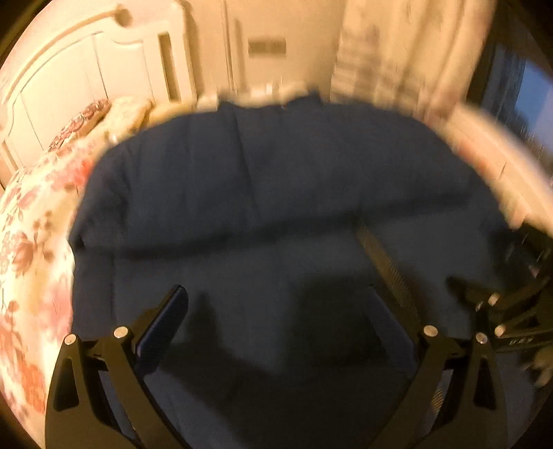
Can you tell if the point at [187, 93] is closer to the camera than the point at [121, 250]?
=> No
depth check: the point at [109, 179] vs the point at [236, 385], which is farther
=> The point at [109, 179]
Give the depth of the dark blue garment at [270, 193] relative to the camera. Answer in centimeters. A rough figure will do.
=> Approx. 15 centimetres
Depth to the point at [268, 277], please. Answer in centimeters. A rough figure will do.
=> Approx. 13 centimetres
